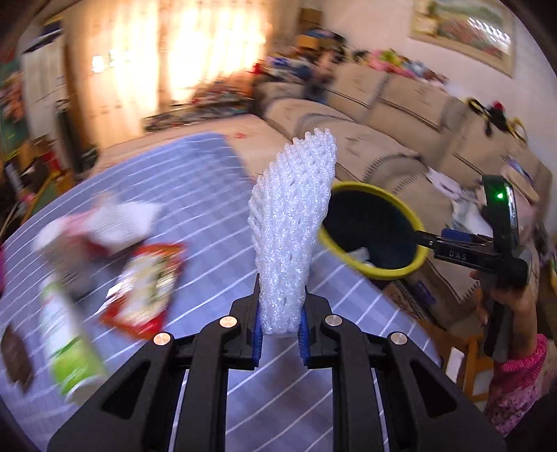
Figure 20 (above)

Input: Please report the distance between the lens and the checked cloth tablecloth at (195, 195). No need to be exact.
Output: About 30 cm.
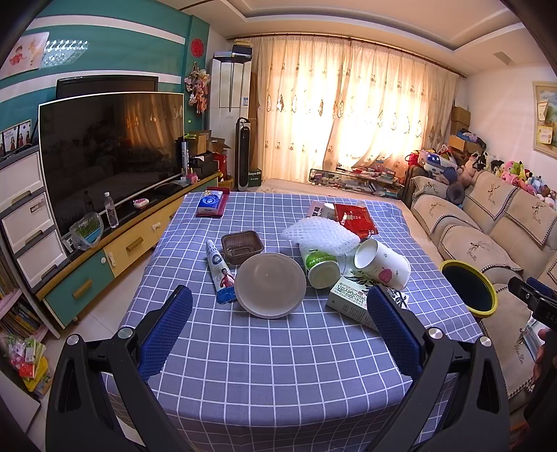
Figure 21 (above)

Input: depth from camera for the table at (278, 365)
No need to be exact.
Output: About 22 cm.
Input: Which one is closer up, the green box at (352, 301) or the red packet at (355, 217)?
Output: The green box.
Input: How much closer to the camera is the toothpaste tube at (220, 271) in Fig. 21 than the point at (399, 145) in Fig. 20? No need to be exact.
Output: 83 cm.
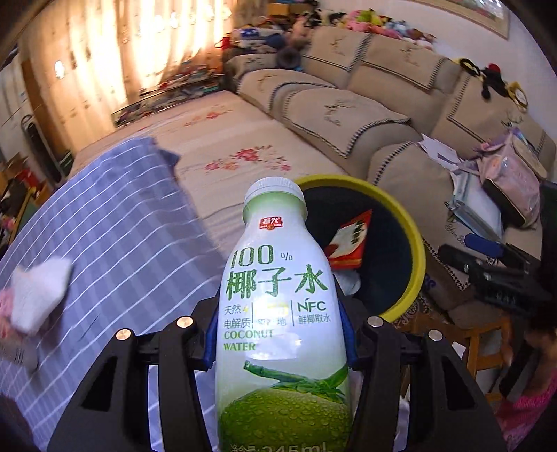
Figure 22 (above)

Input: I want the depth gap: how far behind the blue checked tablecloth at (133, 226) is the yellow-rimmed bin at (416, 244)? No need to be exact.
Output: About 5 cm.
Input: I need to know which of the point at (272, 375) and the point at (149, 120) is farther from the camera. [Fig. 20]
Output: The point at (149, 120).
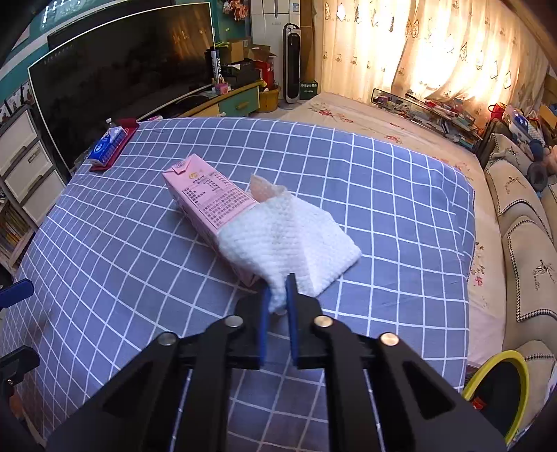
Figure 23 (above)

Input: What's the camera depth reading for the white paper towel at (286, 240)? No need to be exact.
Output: About 13 cm.
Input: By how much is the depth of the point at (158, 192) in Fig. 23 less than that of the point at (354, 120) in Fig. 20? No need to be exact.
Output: 141 cm.
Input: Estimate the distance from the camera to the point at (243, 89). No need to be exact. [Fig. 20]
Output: About 230 cm.
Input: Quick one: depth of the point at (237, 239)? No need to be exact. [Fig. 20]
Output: About 25 cm.
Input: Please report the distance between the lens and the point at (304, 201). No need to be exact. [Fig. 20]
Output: About 11 cm.
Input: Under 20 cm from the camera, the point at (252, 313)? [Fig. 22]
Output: Yes.
